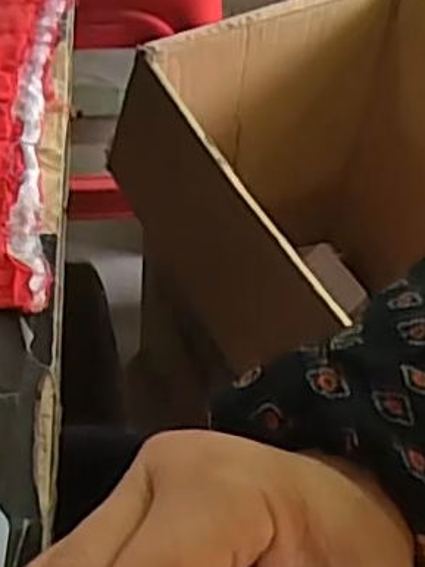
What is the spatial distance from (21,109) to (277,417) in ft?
0.81

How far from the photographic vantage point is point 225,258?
94.4cm

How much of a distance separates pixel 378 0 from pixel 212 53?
0.19 metres

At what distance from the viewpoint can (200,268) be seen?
95.8 centimetres

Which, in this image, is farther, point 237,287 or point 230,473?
point 237,287

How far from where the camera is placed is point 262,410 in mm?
259

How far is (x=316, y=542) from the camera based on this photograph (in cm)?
19.8

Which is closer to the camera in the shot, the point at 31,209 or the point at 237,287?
the point at 31,209

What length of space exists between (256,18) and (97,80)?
2.477ft

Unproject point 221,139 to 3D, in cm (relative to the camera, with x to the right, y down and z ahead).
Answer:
(0.8, -16.2, 97.8)

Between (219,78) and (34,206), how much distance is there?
1.846 feet

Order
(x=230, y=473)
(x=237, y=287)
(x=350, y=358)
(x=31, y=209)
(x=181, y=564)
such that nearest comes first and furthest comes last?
(x=181, y=564) < (x=230, y=473) < (x=350, y=358) < (x=31, y=209) < (x=237, y=287)

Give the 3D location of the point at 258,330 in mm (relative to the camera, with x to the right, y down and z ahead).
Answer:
(52, 56, 993)

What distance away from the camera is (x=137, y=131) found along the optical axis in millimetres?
842

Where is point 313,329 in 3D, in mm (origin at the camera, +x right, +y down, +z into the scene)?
(115, 54, 987)

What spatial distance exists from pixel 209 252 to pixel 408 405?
2.285 ft

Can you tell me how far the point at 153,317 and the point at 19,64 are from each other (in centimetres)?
58.1

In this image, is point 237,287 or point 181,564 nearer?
point 181,564

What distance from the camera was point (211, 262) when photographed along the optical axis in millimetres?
950

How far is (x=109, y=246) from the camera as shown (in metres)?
1.35

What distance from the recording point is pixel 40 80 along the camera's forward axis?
448mm

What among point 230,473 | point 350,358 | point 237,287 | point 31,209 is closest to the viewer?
point 230,473

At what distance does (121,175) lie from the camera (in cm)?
88.4
